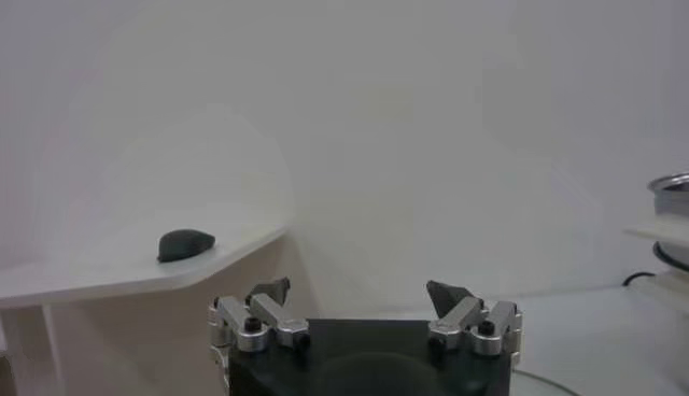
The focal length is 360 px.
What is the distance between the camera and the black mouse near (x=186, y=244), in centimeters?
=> 52.9 centimeters.
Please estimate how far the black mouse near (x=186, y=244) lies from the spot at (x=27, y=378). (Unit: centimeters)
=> 65.0 centimeters.
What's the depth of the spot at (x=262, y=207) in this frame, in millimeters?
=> 735 millimeters.
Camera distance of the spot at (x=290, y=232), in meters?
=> 0.733 meters.
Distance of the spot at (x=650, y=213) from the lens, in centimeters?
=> 63.1 centimeters.
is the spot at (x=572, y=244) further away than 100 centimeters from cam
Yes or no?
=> No.
